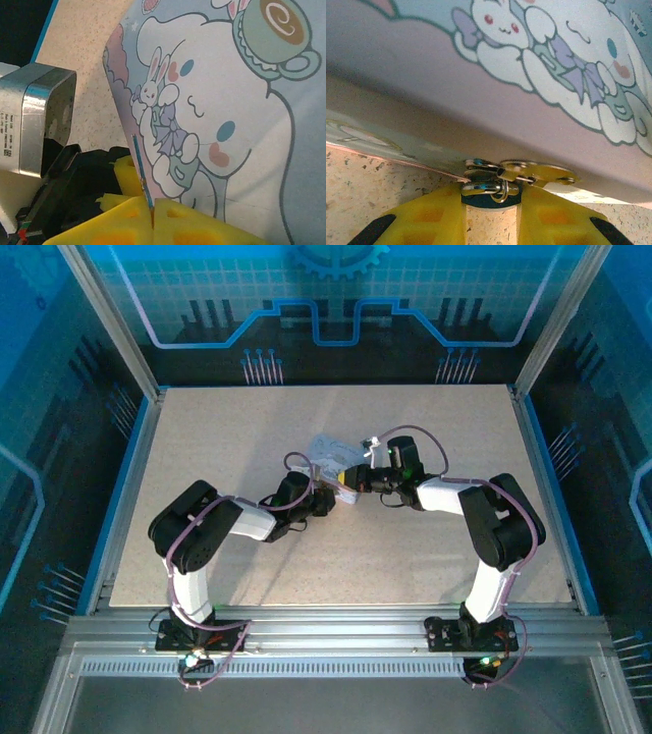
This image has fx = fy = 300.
Compared with the fingertips, the thin pale silvery metal key at (143,173) sits off to the side by 0.4 cm to the left.
Measured along the approach axis, the fingertips are short of the thin pale silvery metal key at (143,173) by 3.4 cm.
